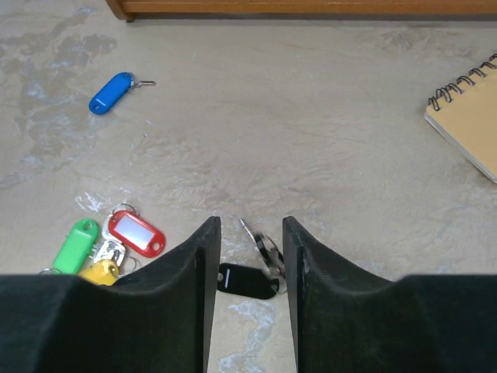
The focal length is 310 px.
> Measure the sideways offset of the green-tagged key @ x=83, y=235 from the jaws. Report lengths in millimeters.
Something like 131 millimeters left.
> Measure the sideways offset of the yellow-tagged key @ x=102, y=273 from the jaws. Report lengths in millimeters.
Something like 110 millimeters left.
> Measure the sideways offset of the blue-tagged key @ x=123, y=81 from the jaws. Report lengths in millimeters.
Something like 118 millimeters left.
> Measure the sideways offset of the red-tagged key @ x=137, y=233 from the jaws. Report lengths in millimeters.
Something like 88 millimeters left.
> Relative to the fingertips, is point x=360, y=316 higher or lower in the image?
Point x=360, y=316 is lower in the image.
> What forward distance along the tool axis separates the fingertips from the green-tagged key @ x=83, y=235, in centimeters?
It's 3.9 centimeters.
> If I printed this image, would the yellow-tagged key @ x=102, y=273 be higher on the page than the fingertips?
No.
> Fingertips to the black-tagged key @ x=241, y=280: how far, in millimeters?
86 millimeters in a straight line.
